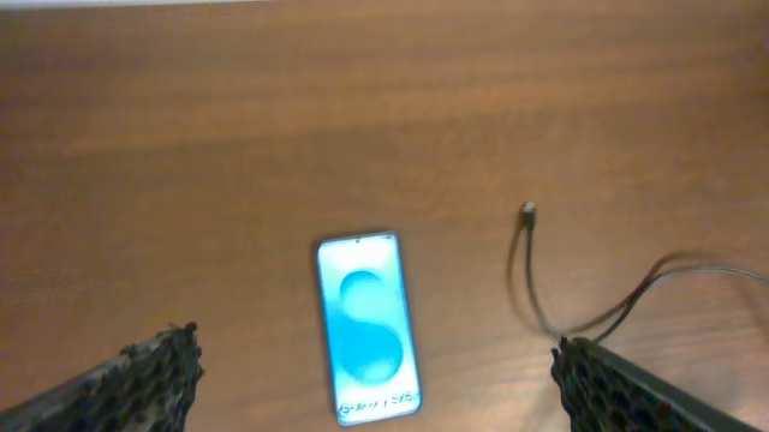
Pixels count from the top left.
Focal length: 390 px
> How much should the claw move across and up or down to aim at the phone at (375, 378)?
0.009 m to the left, 0.207 m down
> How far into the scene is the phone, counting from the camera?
about 0.344 m
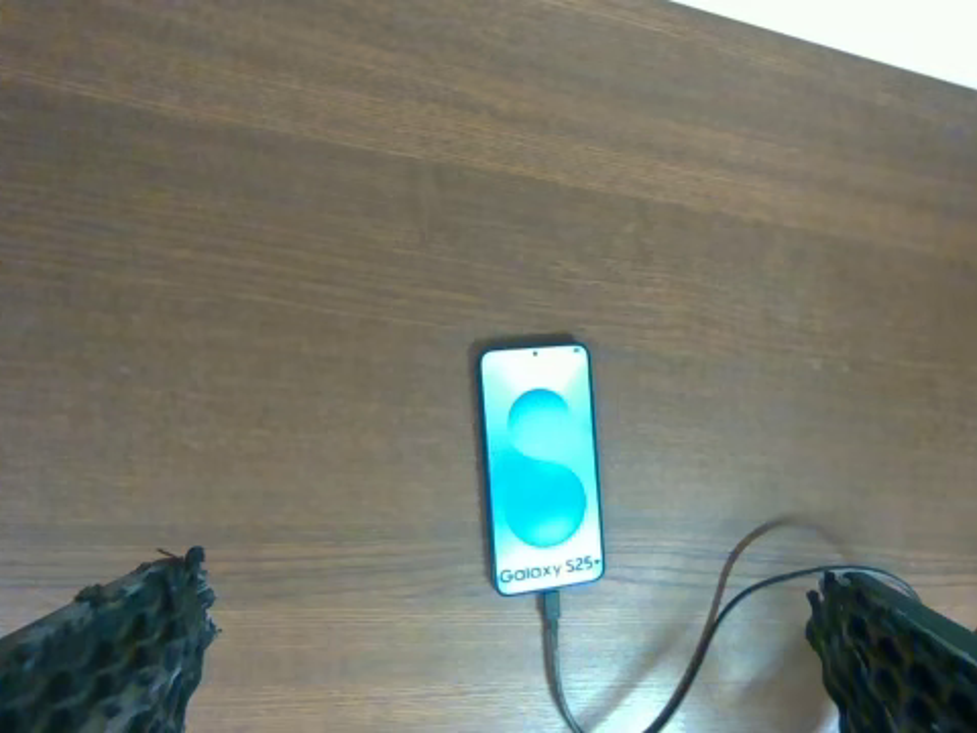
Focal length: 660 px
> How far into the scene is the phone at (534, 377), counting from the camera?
about 0.428 m
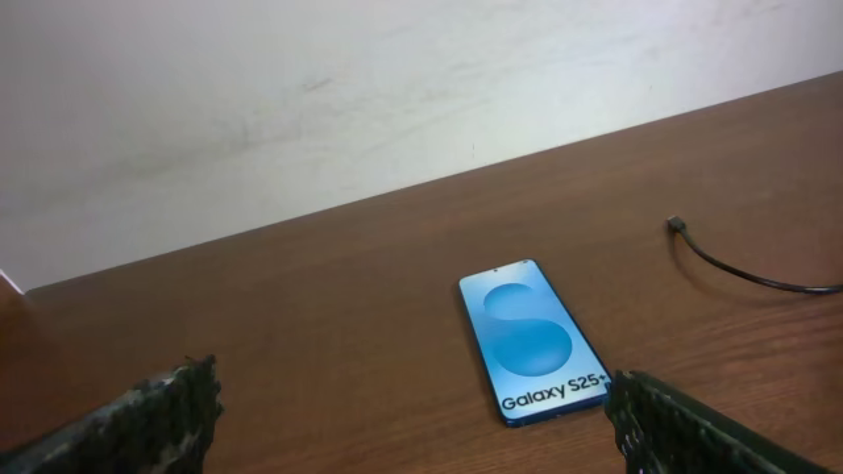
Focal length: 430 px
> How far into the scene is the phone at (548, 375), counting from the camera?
about 0.293 m
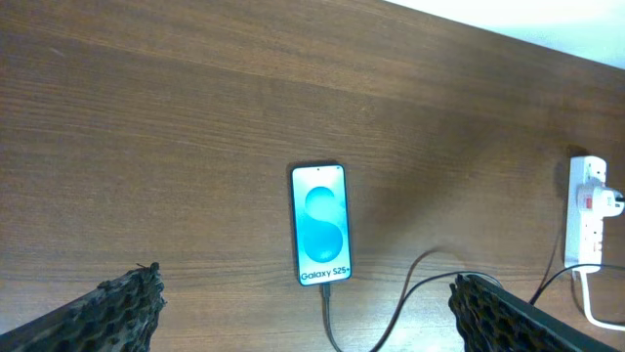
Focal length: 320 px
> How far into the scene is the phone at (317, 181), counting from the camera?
about 0.428 m
